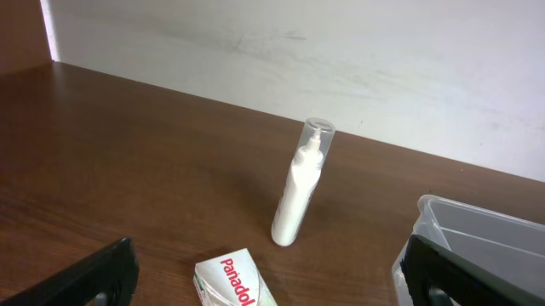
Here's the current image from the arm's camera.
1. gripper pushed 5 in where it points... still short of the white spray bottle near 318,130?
yes
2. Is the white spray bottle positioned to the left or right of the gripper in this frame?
Right!
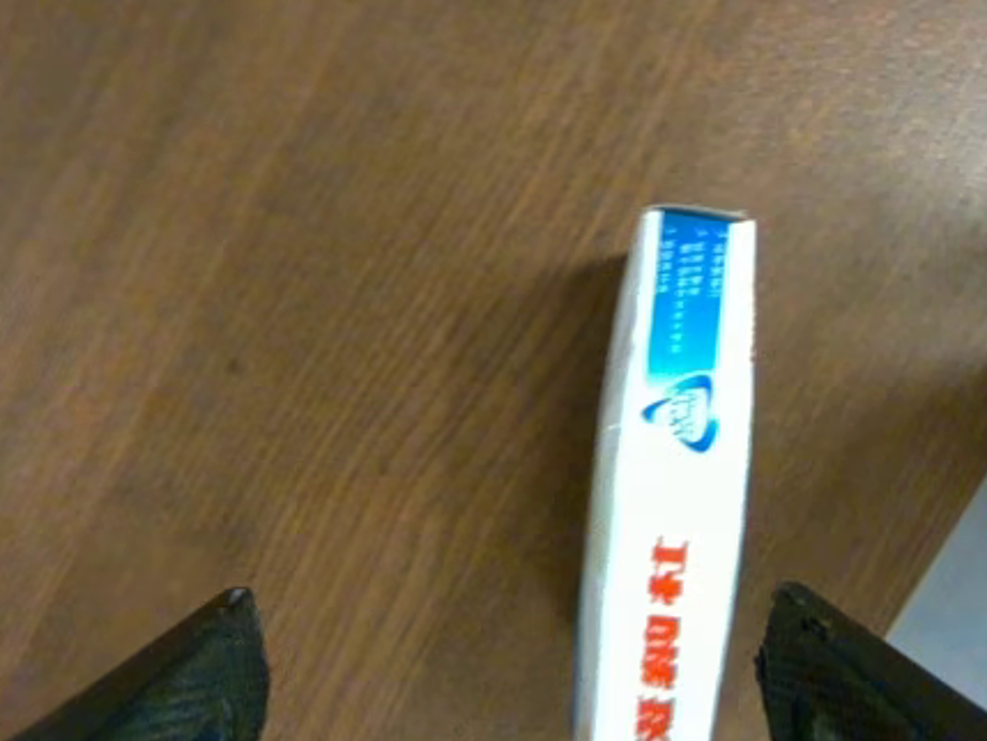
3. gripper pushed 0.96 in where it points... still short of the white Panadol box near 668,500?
yes
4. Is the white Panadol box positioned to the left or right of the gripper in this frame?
Right!
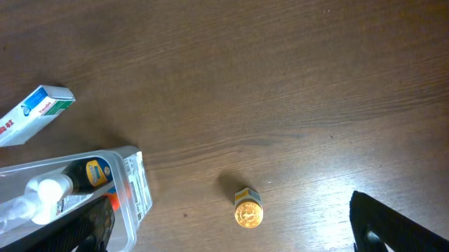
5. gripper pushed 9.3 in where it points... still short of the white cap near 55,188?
no
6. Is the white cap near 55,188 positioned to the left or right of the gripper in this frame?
Left!
